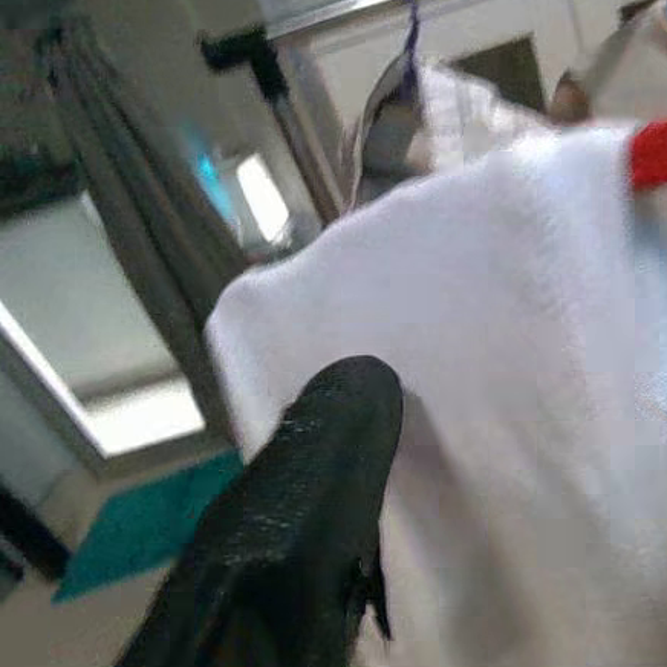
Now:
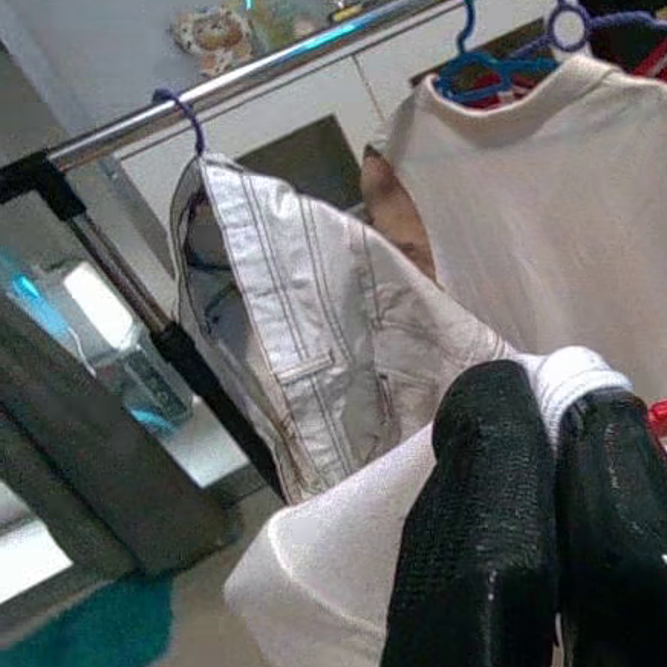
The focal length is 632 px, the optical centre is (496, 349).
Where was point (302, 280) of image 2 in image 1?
hidden
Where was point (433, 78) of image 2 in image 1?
[666, 3]
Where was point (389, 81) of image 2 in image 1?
[599, 7]
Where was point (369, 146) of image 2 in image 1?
[567, 73]
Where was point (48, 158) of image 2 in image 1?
[265, 37]
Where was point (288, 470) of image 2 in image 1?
hidden
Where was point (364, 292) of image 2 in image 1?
hidden
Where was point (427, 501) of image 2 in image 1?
on the gripper
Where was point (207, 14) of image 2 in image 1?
out of view
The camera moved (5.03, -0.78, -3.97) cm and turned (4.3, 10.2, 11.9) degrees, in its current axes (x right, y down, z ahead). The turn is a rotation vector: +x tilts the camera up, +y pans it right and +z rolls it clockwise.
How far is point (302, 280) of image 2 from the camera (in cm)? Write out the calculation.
In image 1: hidden, so can't triangulate
Estimated depth ≈ 51.6 cm
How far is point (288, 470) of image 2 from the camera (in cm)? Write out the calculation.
In image 1: hidden, so can't triangulate
Estimated depth ≈ 65.1 cm
